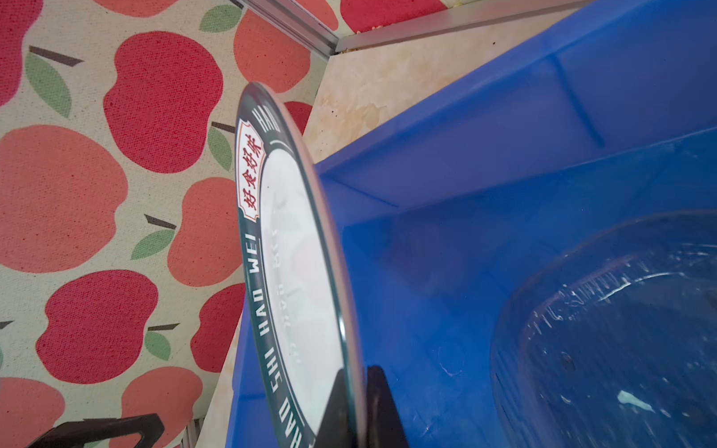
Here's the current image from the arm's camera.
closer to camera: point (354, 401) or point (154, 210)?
Point (354, 401).

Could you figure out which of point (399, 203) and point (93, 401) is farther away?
Point (93, 401).

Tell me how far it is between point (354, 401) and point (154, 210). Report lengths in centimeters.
Approx. 50.3 cm.

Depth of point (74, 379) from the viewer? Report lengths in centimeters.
Approx. 47.5 cm.

